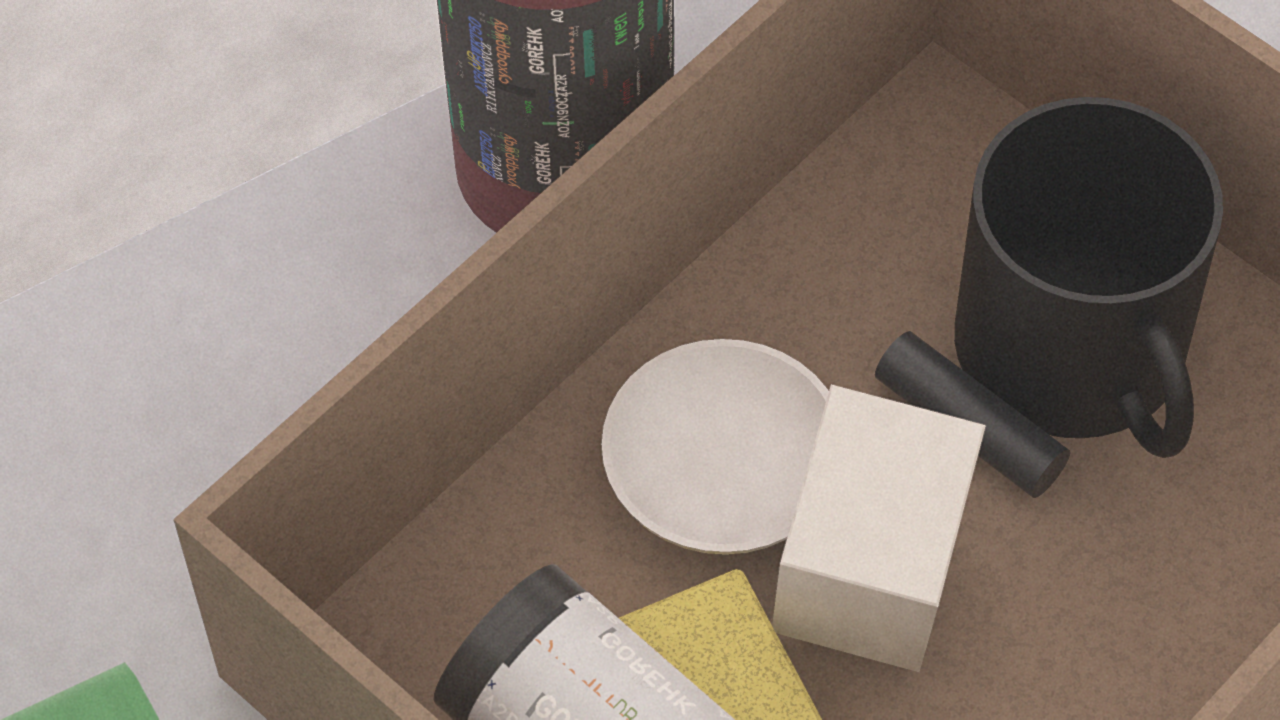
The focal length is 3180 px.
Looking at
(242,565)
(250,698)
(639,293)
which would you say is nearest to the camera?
(242,565)

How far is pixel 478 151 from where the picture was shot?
1.210 meters

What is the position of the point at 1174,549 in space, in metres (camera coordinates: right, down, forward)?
(0.197, 0.070, 1.172)

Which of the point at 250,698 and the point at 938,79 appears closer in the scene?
the point at 250,698

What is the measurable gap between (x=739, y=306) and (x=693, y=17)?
0.470 feet

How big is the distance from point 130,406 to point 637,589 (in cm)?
21.0

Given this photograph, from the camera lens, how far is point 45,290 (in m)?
1.241

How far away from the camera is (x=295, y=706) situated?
1101mm

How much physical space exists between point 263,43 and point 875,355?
596mm

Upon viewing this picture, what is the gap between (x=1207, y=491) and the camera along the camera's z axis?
1.184 meters

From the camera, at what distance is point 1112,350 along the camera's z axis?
1.143 metres

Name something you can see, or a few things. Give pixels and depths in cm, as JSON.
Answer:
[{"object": "cylinder", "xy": [973, 402], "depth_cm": 118.0}, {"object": "mug", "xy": [1089, 235], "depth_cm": 123.2}]

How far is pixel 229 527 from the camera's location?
1068mm

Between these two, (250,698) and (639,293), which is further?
(639,293)

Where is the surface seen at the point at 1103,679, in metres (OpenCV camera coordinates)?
(0.167, 0.115, 1.145)

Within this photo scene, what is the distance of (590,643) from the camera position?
104.3 cm

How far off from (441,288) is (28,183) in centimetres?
64.9

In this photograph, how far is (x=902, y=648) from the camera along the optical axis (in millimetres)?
1111
